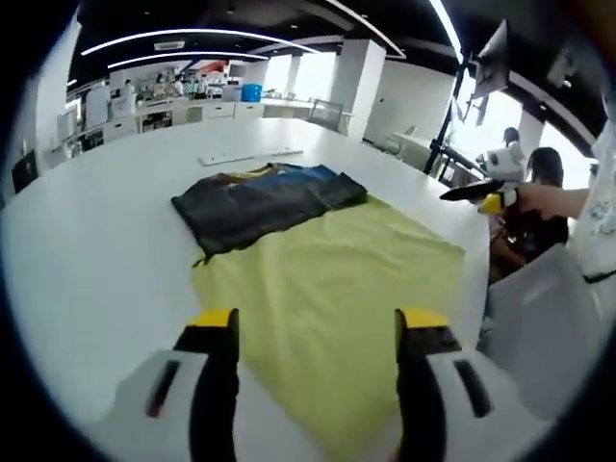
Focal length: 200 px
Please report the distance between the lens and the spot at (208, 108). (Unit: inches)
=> 69.6
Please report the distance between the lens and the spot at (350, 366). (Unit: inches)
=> 5.7
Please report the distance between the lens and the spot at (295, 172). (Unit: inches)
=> 16.8
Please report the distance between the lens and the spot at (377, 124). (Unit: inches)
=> 184.9
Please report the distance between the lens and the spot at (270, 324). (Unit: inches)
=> 6.4
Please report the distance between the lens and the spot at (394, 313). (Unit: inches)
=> 7.7
